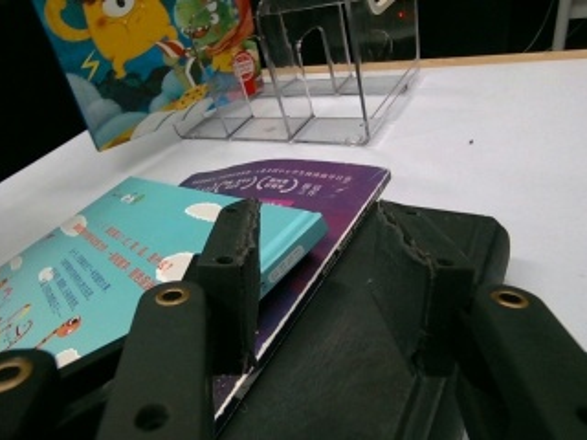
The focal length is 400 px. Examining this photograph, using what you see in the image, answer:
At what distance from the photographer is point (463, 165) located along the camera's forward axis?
28.7 cm

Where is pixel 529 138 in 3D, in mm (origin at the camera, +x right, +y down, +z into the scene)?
(172, -60, 292)

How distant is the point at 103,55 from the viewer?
0.356 m

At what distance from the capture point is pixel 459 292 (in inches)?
2.93

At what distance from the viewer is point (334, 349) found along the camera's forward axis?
15.6 centimetres

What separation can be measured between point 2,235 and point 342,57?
396mm

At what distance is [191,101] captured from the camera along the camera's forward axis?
0.429m

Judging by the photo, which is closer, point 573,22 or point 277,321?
point 277,321

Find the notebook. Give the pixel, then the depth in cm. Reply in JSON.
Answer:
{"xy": [338, 349], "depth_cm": 15.5}

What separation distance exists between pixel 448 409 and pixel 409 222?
7.8 cm

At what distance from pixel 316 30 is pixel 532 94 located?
20.4cm

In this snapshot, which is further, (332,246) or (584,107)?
(584,107)

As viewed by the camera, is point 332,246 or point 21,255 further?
point 21,255

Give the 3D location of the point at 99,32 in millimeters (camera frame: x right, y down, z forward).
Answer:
(-173, -168, 351)

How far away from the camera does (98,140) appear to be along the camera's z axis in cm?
36.5

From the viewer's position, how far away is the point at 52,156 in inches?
21.08

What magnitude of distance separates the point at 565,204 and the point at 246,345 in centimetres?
23.3

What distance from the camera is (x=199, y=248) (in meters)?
0.200
